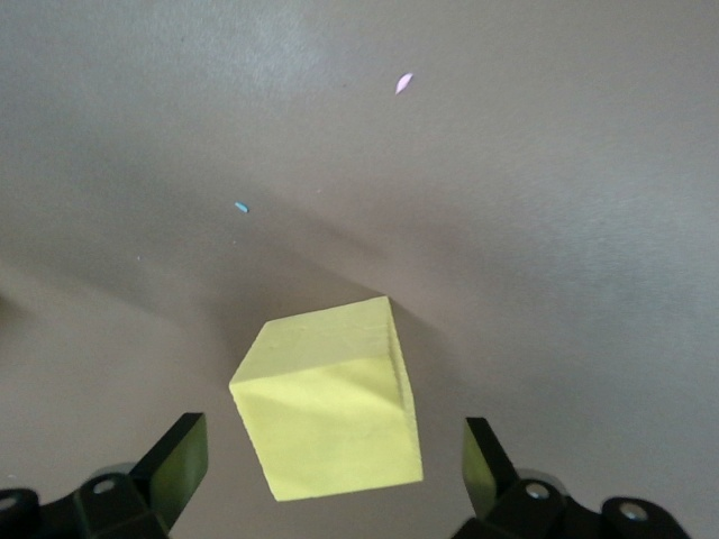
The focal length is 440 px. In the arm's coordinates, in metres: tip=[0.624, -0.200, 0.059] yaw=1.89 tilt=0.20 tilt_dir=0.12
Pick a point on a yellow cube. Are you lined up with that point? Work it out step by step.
Yellow cube: at (333, 411)
Where the gripper would land: (337, 427)
Error right in the image ≈ -0.001 m
Error up in the image ≈ 0.008 m
Image right, in the arm's axes = (cos(yaw), sin(yaw)) = (cos(1.89), sin(1.89)) = (-0.314, 0.949)
Image up, in the arm's axes = (-sin(yaw), cos(yaw)) = (-0.949, -0.314)
Move = error right · image right + error up · image up = -0.001 · (-0.314, 0.949) + 0.008 · (-0.949, -0.314) = (-0.007, -0.003) m
New position = tip + move = (0.624, -0.200) + (-0.007, -0.003) = (0.617, -0.203) m
Length of the move = √((-0.007)² + (-0.003)²) = 0.008 m
Lined up (within 0.02 m)? 0.008 < 0.02, so yes
